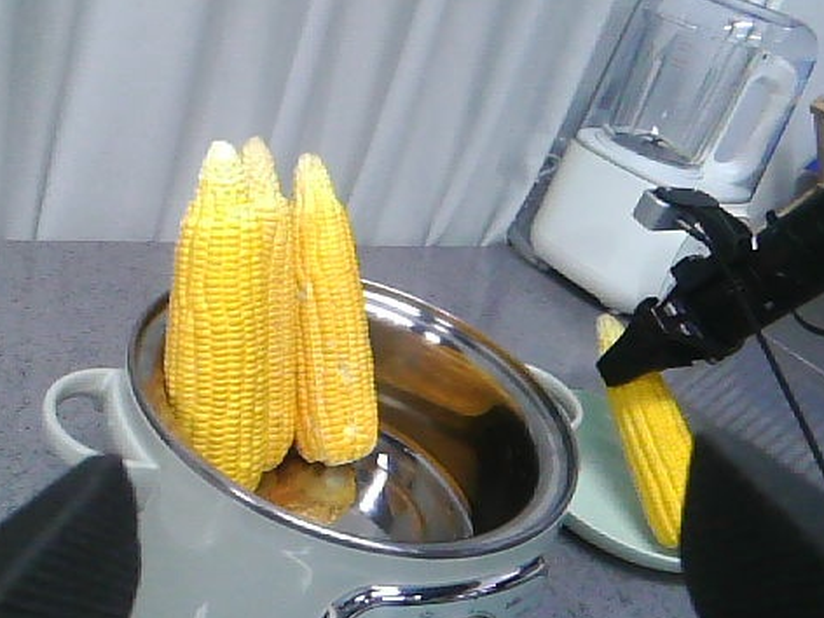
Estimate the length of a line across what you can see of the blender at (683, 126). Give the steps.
Actual span ≈ 35.8 cm
Endpoints: (599, 300), (745, 0)
Apparent span = √((745 - 599)² + (300 - 0)²) = 334 px
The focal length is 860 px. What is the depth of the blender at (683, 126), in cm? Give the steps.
Distance from the camera = focal length × actual span / apparent span = 860 × 35.8 / 334 = 92.2 cm
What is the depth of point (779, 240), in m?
0.560
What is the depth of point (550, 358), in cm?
84.8
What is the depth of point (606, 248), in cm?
95.9
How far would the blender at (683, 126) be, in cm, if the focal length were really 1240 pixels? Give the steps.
Distance from the camera = focal length × actual span / apparent span = 1240 × 35.8 / 334 = 132.9 cm
